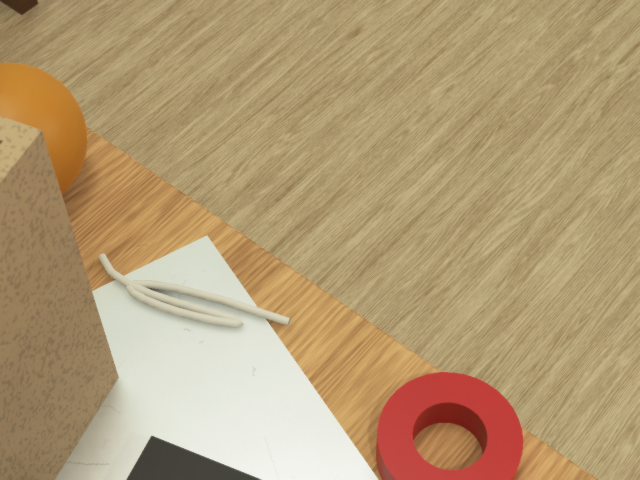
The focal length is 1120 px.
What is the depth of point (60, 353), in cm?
45.3
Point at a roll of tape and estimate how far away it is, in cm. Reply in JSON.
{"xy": [452, 407], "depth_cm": 49.3}
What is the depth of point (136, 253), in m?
0.563
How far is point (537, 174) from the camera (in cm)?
172.2
